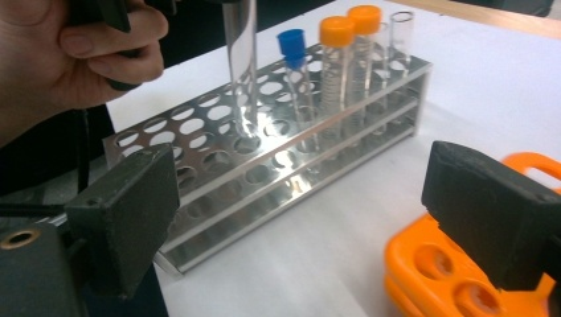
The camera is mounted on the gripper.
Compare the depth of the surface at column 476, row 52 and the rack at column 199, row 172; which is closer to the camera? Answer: rack at column 199, row 172
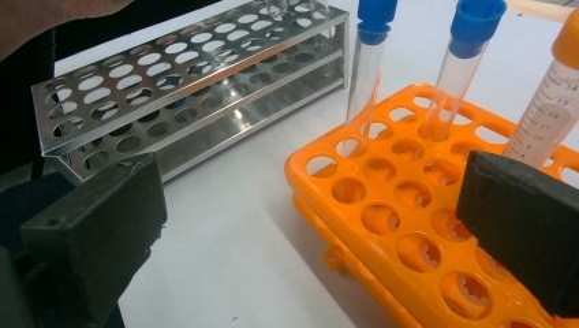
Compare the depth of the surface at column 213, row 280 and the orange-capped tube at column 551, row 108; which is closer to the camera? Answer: orange-capped tube at column 551, row 108
